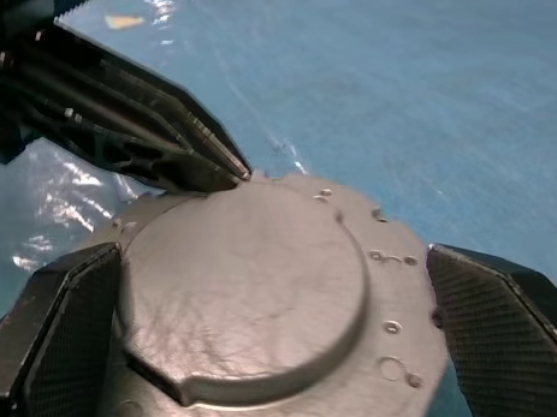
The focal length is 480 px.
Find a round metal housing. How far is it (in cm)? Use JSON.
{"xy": [278, 363], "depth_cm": 8.1}
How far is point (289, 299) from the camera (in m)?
0.091
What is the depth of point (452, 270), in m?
0.088
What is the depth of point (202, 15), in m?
0.304
